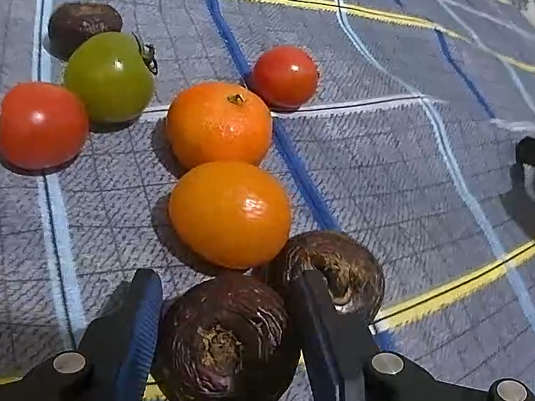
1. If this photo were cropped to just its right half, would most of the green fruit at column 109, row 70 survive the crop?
No
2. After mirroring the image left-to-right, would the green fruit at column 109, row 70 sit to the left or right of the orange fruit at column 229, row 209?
Right
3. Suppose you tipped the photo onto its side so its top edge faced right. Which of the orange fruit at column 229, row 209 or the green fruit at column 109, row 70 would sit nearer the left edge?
The orange fruit
